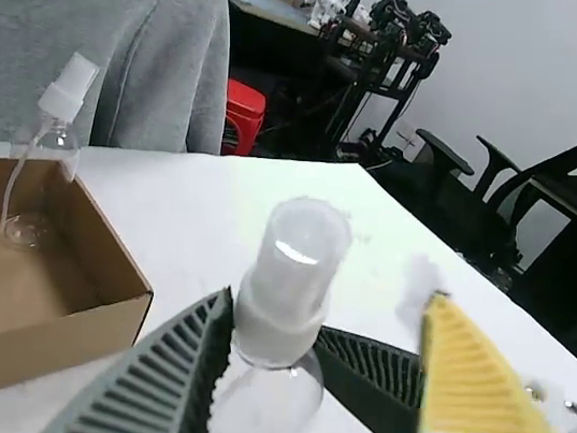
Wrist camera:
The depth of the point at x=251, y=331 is 12.2 cm.
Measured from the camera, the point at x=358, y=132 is 301.5 cm away.
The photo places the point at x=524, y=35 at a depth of 237.6 cm.
